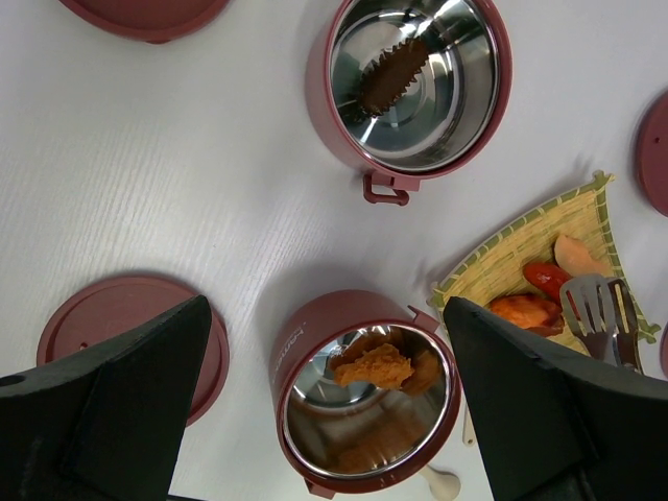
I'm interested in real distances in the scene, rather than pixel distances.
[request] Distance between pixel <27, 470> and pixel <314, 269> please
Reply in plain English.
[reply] A string stretched from pixel <27, 470> to pixel <314, 269> would measure 30.2 cm.
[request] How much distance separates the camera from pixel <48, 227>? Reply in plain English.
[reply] Relative to the camera, pixel <48, 227> sits at a depth of 30.1 cm.
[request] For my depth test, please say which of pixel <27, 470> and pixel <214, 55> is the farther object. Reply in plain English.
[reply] Of the pair pixel <27, 470> and pixel <214, 55>, the one farther out is pixel <214, 55>.
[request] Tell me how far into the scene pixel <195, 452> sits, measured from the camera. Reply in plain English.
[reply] Pixel <195, 452> is at a depth of 37.4 cm.
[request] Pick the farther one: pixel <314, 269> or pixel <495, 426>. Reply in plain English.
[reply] Of pixel <314, 269> and pixel <495, 426>, the one with the larger depth is pixel <314, 269>.
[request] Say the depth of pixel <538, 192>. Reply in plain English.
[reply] The image puts pixel <538, 192> at a depth of 40.5 cm.
